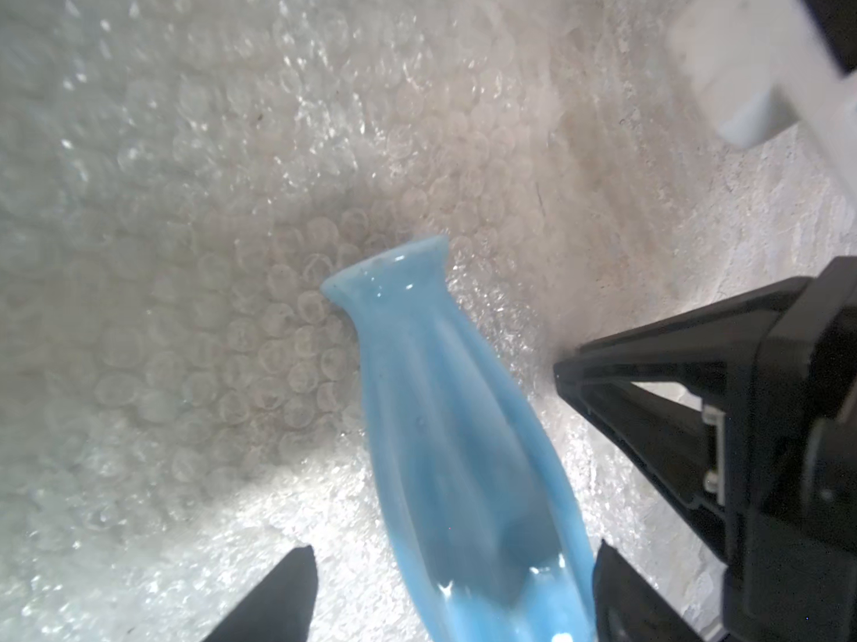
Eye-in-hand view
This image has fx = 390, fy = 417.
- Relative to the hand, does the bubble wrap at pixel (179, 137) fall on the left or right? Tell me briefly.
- Easy: left.
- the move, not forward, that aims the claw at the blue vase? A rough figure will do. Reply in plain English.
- 1 cm to the right and 3 cm down to line up with the blue vase.
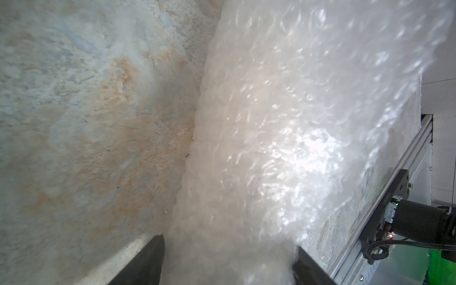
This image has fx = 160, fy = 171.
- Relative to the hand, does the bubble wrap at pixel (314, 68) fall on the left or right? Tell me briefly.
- Easy: right.
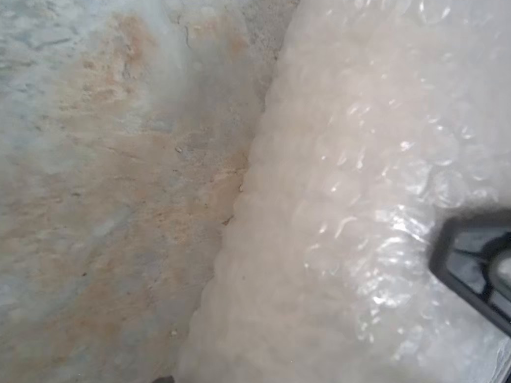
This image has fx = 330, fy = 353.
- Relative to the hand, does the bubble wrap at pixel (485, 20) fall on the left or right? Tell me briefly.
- Easy: right.
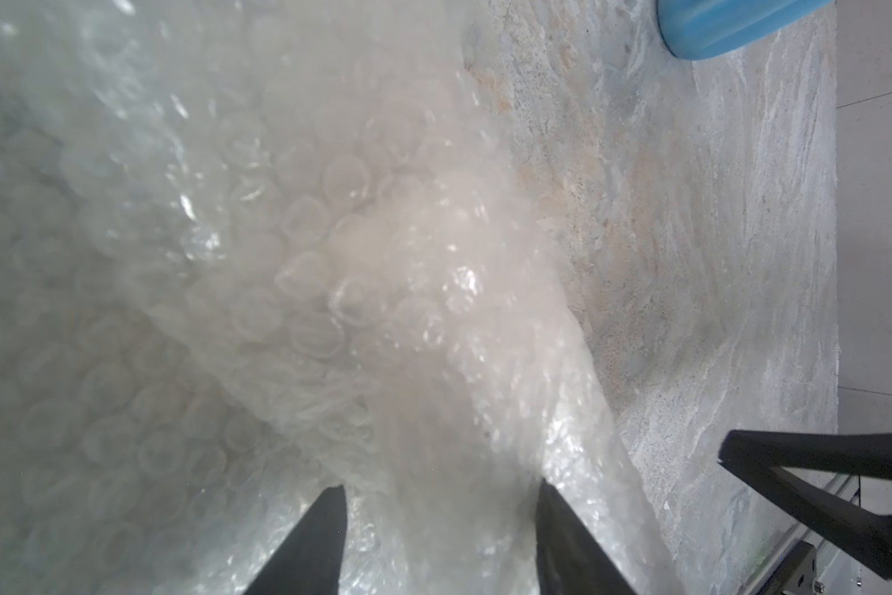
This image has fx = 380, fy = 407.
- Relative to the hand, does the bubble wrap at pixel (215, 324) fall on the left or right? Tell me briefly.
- Easy: left.
